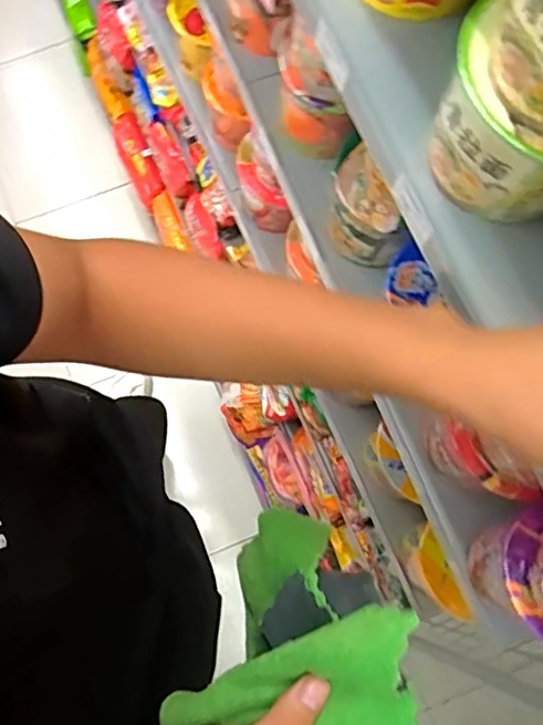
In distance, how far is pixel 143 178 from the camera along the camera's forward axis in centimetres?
147.7

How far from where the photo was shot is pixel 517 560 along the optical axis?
593 mm

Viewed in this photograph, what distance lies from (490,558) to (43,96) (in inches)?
73.30

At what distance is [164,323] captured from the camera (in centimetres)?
35.2

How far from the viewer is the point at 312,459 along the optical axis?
3.803ft

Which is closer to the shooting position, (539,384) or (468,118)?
(539,384)

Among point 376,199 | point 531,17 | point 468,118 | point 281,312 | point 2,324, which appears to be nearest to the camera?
point 2,324

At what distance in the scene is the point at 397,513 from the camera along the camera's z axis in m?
0.92

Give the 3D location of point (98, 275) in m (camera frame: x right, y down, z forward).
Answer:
(-0.099, -0.049, 0.347)

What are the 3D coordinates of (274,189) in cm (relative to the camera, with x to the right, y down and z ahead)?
(-0.2, -24.6, 91.8)

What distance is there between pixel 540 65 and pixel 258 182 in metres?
0.59

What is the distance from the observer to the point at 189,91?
1.09 meters

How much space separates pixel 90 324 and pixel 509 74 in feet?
0.93

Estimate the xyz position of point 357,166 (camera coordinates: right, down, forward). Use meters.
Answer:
(0.083, -0.200, 0.672)

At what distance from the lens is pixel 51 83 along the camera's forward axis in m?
1.88

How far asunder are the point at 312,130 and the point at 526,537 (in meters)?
0.49

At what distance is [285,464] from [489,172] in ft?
3.27

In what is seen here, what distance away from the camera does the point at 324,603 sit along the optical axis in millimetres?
356

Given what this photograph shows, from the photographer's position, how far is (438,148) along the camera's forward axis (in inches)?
19.00

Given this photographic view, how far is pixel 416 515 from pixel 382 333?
2.141 ft

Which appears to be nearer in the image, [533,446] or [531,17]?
[533,446]

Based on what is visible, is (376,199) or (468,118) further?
(376,199)

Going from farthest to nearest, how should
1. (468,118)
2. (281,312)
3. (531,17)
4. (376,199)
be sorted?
(376,199) → (468,118) → (531,17) → (281,312)
